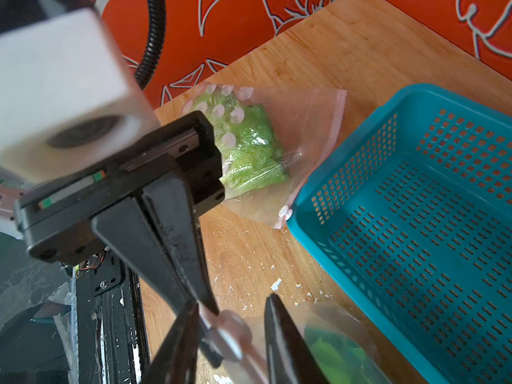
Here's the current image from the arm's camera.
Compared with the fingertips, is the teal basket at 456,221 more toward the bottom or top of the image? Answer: The teal basket at 456,221 is nearer the top of the image than the fingertips.
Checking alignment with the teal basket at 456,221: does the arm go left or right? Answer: Right for the teal basket at 456,221.
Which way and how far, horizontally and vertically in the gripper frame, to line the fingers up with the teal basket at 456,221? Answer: Shift 30.7 cm to the right and 12.1 cm down.
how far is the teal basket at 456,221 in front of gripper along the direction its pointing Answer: Approximately 21.1 cm.
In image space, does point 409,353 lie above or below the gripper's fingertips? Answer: Point 409,353 appears below the gripper's fingertips in the picture.
